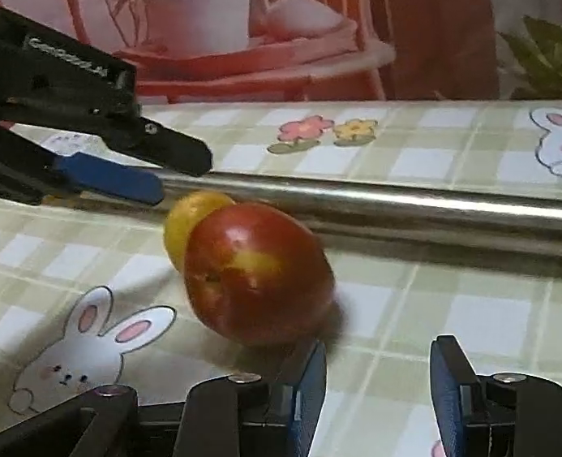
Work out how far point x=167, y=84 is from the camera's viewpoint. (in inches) 31.0 in
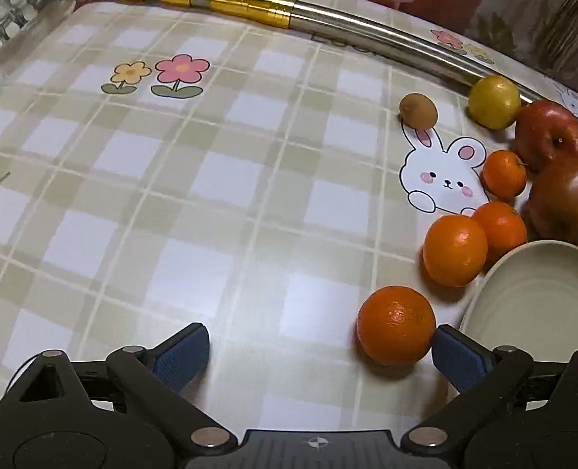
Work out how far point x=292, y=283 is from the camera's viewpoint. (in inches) 7.2 in
